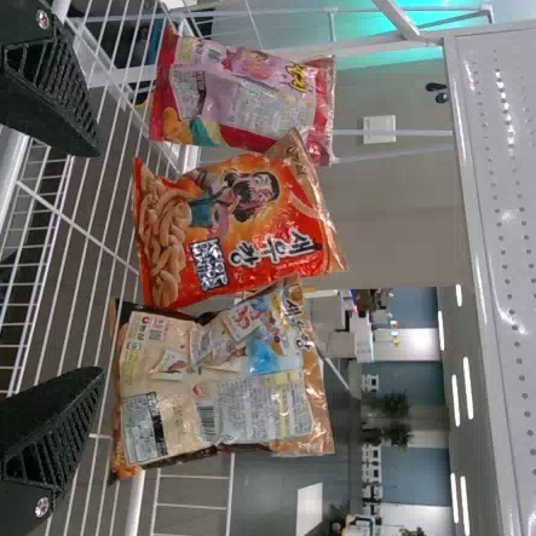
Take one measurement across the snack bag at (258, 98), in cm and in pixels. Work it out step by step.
True span ~ 21.3 cm
Edge pixels: (156, 82), (333, 110)
Apparent span = sqrt((333 - 156)**2 + (110 - 82)**2) = 179 px
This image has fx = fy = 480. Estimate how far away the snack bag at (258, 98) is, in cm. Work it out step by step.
Distance from the camera = focal length * true span / apparent span = 480 * 21.3 / 179 = 57.1 cm
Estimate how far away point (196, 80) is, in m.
0.545
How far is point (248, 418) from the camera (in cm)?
42.6
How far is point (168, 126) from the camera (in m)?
0.534
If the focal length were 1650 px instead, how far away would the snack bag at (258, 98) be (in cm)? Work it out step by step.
Distance from the camera = focal length * true span / apparent span = 1650 * 21.3 / 179 = 196.3 cm
